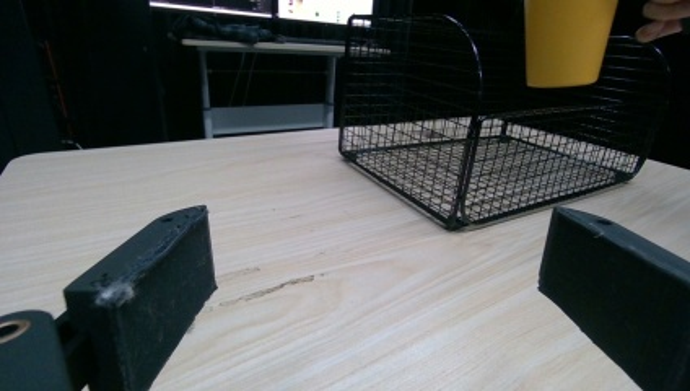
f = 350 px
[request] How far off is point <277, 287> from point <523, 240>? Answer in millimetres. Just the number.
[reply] 210
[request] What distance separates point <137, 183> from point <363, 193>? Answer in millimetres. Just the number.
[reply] 230
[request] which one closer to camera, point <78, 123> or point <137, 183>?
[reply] point <137, 183>
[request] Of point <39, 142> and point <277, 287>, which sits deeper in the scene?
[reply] point <39, 142>
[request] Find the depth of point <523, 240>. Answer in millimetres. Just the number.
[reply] 301
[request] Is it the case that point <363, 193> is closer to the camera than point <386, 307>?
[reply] No
